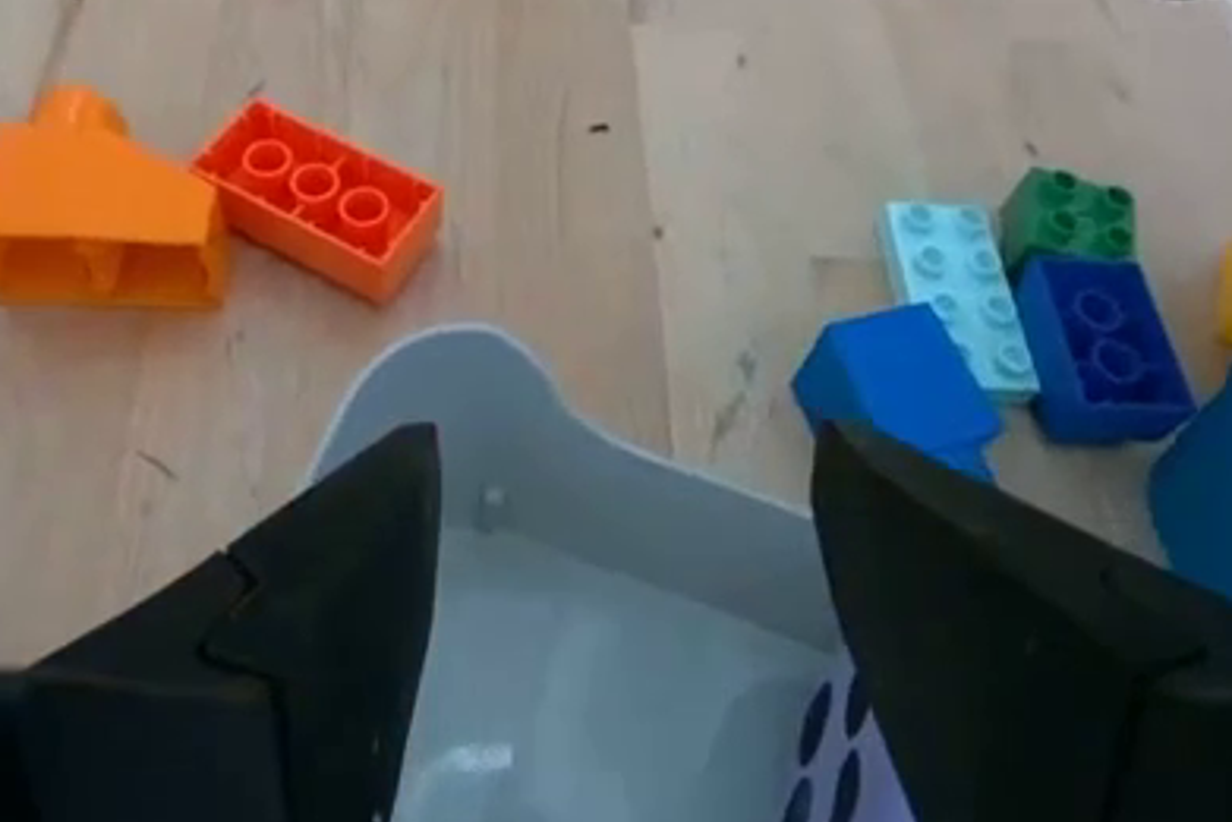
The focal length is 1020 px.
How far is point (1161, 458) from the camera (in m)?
0.268
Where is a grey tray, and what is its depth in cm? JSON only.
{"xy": [455, 395], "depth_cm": 19.8}
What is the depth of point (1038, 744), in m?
0.066
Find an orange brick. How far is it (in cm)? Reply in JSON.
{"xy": [80, 215], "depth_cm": 25.6}
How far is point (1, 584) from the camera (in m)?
0.235
